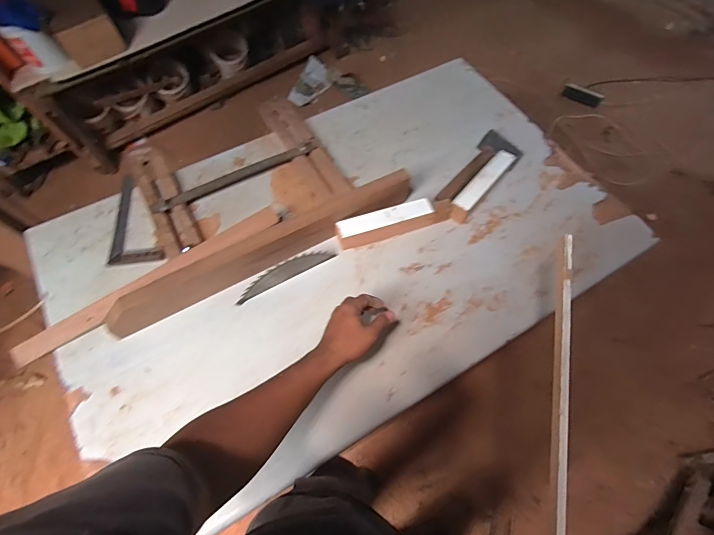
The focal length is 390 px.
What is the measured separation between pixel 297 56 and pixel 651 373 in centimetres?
223.9

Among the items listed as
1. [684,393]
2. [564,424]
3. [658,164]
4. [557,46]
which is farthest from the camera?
[557,46]

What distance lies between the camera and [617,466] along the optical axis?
1.488 m

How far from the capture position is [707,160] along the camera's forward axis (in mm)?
1714

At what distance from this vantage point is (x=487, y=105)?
1021mm

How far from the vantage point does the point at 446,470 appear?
4.252ft

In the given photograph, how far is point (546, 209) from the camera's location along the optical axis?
0.900m

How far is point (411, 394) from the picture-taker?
0.700 m

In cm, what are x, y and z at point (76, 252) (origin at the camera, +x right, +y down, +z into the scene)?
(-58.7, -3.1, 80.5)

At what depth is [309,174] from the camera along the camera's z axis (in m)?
0.912

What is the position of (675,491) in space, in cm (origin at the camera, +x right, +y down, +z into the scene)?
(99.2, 69.7, 121.1)

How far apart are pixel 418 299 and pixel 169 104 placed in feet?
5.832

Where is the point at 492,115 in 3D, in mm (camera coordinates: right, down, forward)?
(356, -398, 1012)

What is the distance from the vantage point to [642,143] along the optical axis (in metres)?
1.804

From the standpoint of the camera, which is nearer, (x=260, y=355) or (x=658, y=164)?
(x=260, y=355)

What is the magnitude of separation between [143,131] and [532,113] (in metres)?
1.913

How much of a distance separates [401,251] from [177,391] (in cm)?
50.9

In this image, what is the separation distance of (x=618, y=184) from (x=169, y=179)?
180.6cm

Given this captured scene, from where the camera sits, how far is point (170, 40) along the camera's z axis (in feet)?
5.556

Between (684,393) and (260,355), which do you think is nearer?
(260,355)

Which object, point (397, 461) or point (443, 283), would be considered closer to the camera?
point (443, 283)

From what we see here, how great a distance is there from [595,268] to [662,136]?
147.3cm

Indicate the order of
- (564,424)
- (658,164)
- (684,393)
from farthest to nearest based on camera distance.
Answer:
(658,164) > (684,393) > (564,424)
